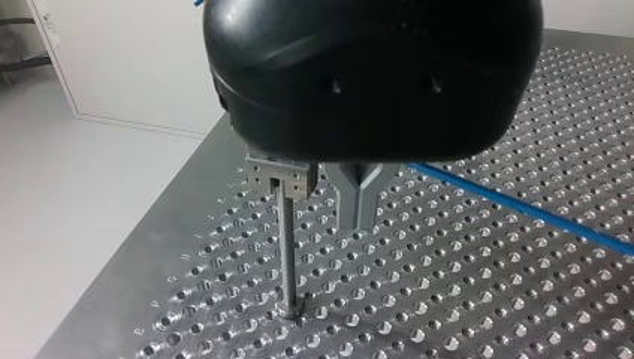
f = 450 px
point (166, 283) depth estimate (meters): 0.303
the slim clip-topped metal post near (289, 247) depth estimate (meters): 0.251
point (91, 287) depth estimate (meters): 0.298
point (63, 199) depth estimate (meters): 1.354
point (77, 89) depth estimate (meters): 1.521
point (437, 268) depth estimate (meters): 0.316
